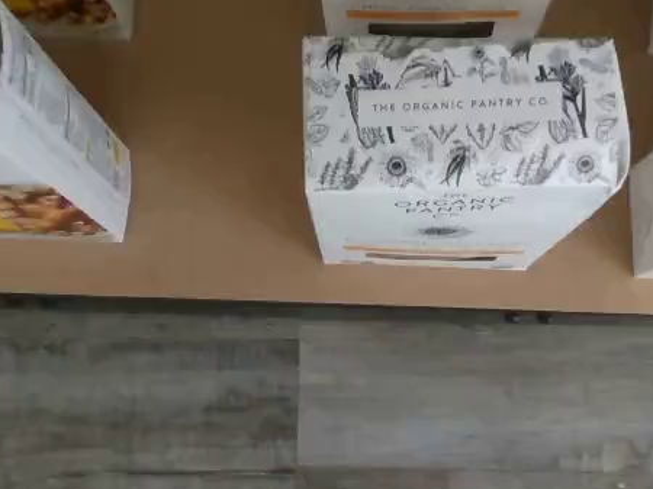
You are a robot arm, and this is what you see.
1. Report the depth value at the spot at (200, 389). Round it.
0.58 meters
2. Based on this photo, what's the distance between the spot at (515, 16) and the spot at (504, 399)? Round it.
0.24 meters
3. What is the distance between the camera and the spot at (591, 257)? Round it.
0.51 meters
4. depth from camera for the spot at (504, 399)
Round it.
0.57 meters
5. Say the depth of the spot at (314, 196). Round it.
0.34 meters
